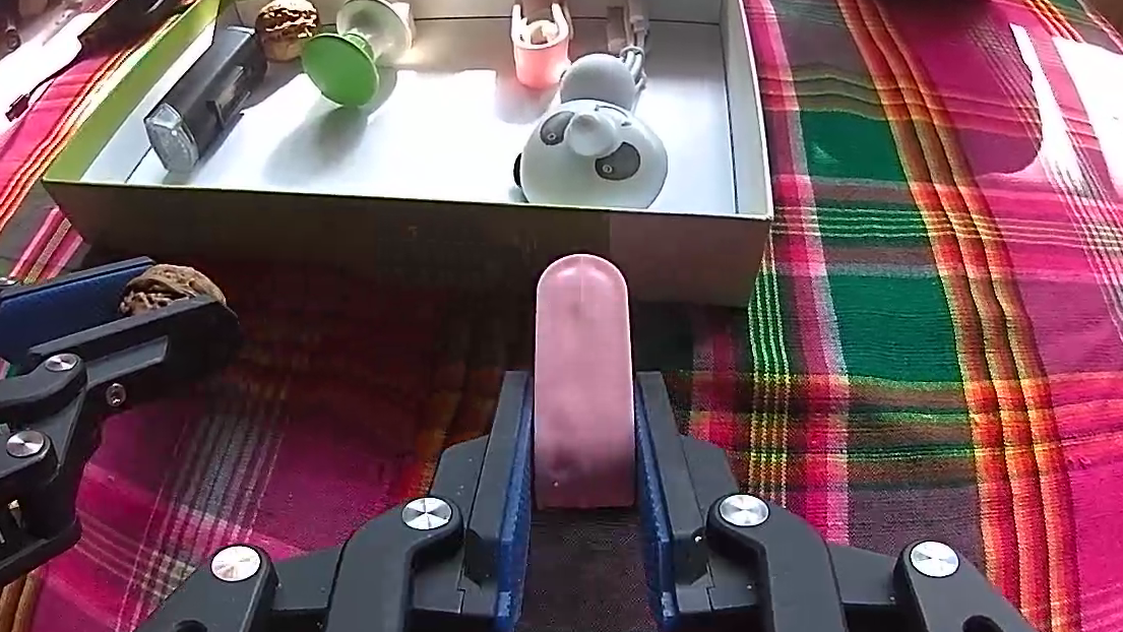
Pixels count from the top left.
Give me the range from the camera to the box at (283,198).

~0.151 m

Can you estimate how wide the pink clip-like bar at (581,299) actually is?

~0.017 m

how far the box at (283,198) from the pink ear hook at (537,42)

~0.118 m

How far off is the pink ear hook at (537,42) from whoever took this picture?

~0.229 m

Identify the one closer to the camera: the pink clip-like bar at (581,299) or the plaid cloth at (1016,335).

the pink clip-like bar

